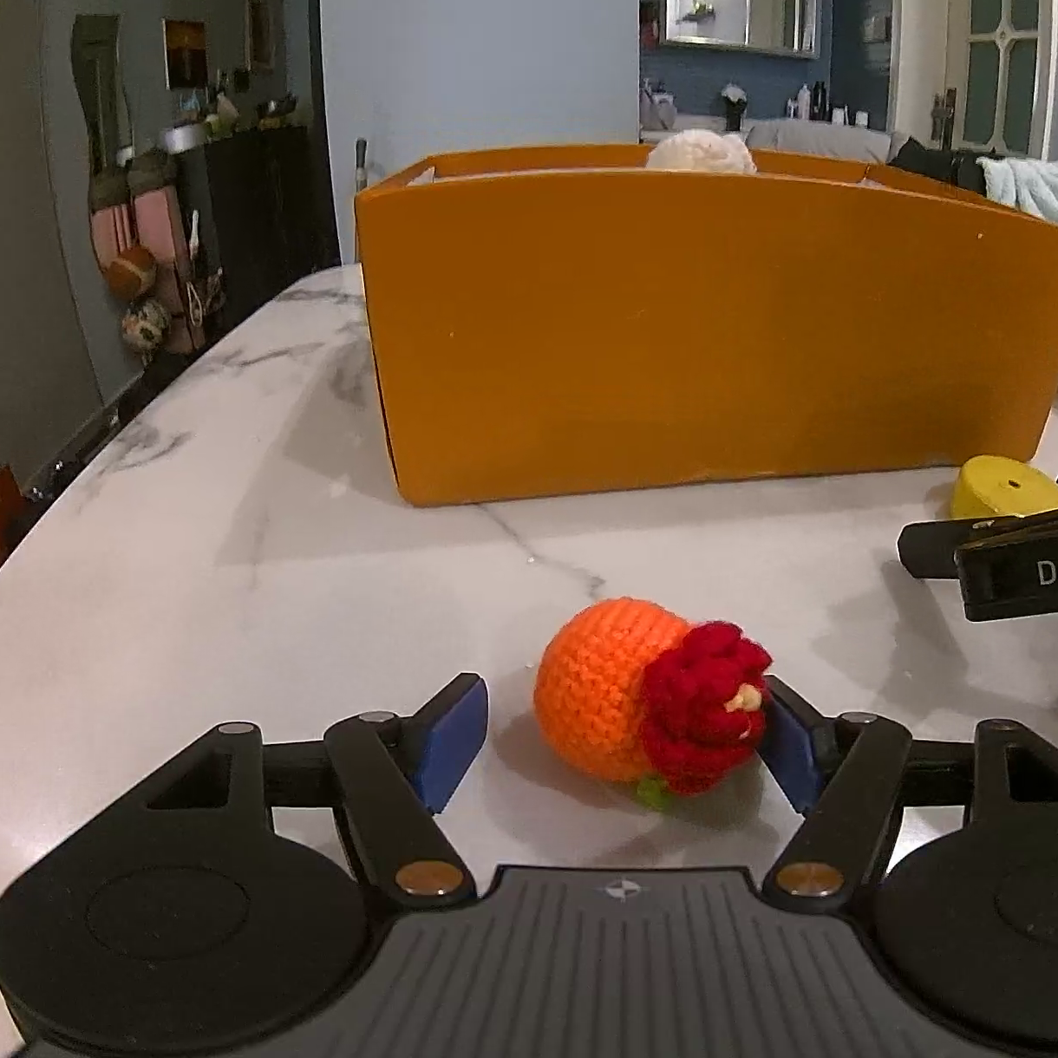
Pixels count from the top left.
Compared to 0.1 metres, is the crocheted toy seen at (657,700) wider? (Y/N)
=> N
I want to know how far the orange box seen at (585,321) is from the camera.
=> About 19.0 centimetres
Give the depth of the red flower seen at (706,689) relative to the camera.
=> About 11.0 centimetres
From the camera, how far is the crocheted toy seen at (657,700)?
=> About 11.4 centimetres
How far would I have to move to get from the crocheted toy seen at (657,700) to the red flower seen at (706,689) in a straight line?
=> About 0.9 centimetres
